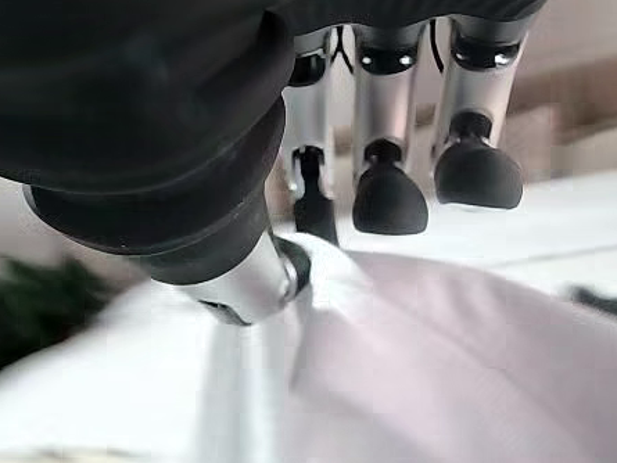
Tell me how far into the scene the spot at (312,386) sits, measured from the camera. Answer in inches. about 9.1 inches
I'd like the distance from the camera to the spot at (326,384). Answer in inches. about 9.0 inches
Verify: the spot at (197,247) has smaller depth from the camera than the spot at (516,430). yes
Distance, the spot at (139,118) to the spot at (155,196) in inches? about 0.8 inches
